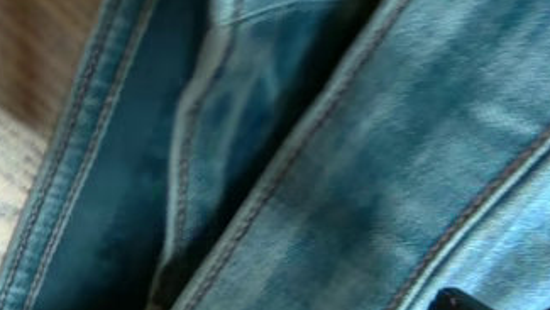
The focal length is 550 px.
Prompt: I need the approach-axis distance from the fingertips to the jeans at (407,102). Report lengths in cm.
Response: 1.5 centimeters

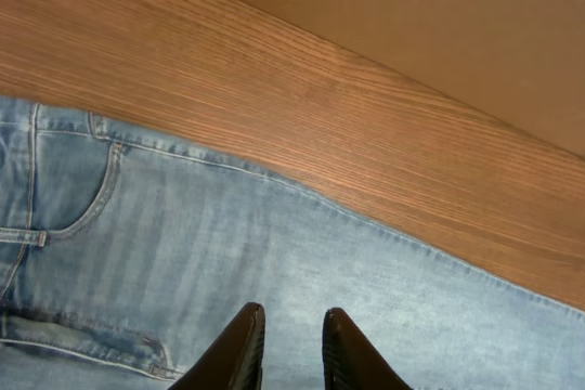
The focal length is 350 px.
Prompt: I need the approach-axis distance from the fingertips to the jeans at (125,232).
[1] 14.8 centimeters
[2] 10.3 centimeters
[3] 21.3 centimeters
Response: [3] 21.3 centimeters

